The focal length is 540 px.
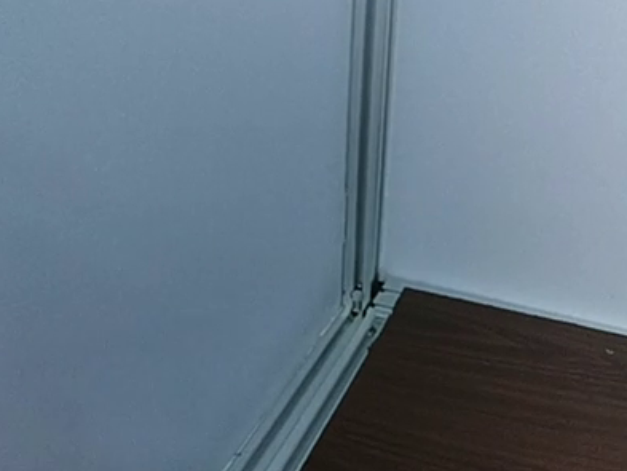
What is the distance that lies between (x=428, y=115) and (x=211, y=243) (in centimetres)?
26.3

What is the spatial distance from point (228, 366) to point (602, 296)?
354 mm

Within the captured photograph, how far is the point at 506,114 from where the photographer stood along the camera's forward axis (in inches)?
17.49

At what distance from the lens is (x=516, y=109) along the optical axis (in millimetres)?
439

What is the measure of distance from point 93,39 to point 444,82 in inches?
13.44

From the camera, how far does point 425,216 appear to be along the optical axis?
0.517m

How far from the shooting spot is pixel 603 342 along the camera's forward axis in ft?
1.408

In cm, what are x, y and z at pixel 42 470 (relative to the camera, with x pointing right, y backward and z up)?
(-12.0, -19.7, -9.7)

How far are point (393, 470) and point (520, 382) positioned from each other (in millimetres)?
138

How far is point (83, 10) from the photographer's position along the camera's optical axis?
0.598 feet

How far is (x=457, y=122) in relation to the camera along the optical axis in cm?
46.8

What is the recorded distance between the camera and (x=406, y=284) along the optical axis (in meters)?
0.540

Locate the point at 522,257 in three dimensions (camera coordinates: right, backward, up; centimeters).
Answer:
(20.0, -48.7, -2.0)

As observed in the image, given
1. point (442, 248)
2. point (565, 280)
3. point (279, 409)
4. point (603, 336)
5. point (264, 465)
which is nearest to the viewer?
point (264, 465)

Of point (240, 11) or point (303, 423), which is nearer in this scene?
point (240, 11)

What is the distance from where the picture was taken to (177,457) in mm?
302

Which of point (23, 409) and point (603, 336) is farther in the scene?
point (603, 336)

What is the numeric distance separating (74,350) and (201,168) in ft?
0.385

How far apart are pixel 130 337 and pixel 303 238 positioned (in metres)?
0.208

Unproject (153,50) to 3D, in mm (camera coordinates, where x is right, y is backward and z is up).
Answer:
(-73, -226, 83)

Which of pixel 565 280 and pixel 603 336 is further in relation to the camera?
pixel 565 280

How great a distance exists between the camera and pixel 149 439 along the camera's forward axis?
0.892 feet

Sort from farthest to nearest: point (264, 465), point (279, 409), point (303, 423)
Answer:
point (279, 409) → point (303, 423) → point (264, 465)
